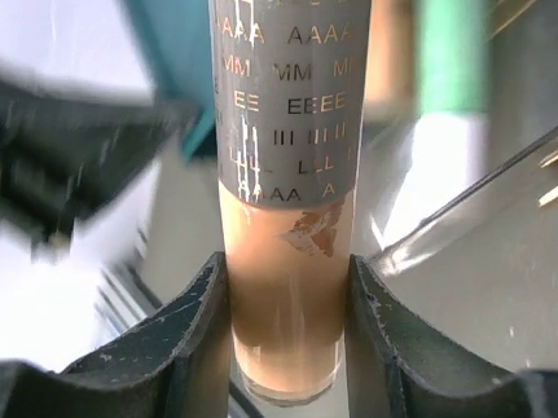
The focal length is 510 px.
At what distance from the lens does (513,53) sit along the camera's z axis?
0.307 meters

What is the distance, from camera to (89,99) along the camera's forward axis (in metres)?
0.267

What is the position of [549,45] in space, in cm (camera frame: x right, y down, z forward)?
(16.2, -9.8, 29.1)

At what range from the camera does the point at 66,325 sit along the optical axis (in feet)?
2.527

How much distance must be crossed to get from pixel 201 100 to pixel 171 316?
0.663 ft

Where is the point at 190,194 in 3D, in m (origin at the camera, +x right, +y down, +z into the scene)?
(-0.098, -0.016, 0.578)

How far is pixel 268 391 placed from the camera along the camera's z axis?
14.3 cm

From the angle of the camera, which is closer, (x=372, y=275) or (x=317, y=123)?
(x=317, y=123)

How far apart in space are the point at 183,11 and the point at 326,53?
229mm

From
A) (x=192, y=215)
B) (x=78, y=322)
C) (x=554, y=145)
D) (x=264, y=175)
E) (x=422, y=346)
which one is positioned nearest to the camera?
(x=422, y=346)

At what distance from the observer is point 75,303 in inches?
30.05

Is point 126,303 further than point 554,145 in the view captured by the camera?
Yes

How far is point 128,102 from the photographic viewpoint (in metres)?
0.269

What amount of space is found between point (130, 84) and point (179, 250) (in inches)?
8.73

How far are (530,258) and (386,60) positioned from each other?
6.32 inches

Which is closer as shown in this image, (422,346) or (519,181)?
(422,346)

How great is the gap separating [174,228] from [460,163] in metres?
0.439

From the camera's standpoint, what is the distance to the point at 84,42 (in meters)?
0.587

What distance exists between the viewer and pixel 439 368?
0.072 meters

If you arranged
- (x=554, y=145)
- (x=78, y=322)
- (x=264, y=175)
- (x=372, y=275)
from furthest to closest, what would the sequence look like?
(x=78, y=322), (x=554, y=145), (x=372, y=275), (x=264, y=175)

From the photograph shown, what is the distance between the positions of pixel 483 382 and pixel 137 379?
44mm

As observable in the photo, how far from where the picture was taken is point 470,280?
0.339m

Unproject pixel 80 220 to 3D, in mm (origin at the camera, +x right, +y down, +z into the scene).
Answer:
(-105, 6, 276)
